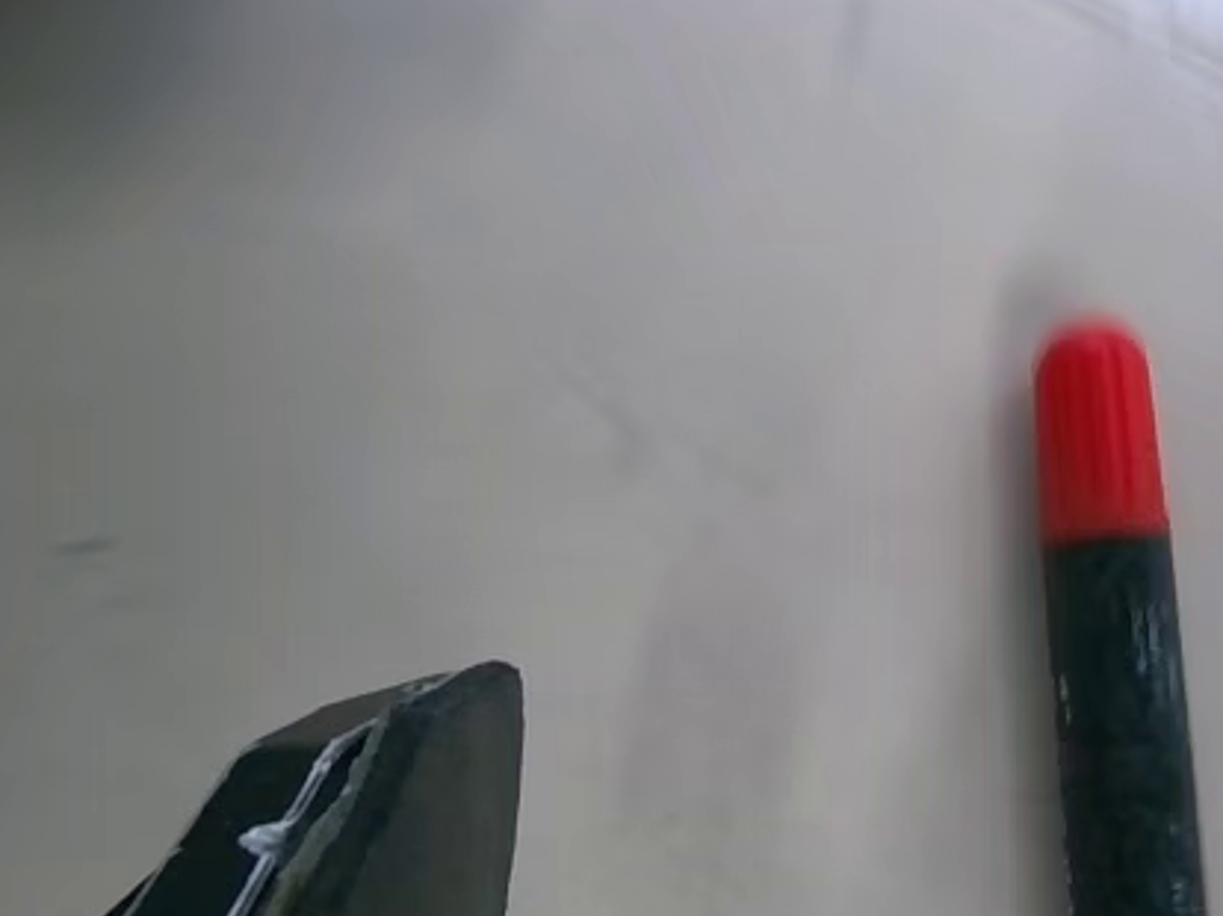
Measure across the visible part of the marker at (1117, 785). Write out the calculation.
Physical size ≈ 1.7 cm
Opposite edges: (1058, 790), (1193, 779)
Size in the image = √((1193 − 1058)² + (790 − 779)²) = 135 px
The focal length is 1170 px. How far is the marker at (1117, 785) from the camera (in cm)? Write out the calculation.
Distance from the camera = focal length × physical size ÷ size in the image = 1170 × 1.7 ÷ 135 = 14.7 cm
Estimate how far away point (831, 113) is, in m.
0.171
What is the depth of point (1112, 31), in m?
0.186
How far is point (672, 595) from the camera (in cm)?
14.7
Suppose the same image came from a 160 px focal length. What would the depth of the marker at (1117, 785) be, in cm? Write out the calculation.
Distance from the camera = focal length × physical size ÷ size in the image = 160 × 1.7 ÷ 135 = 2.0 cm
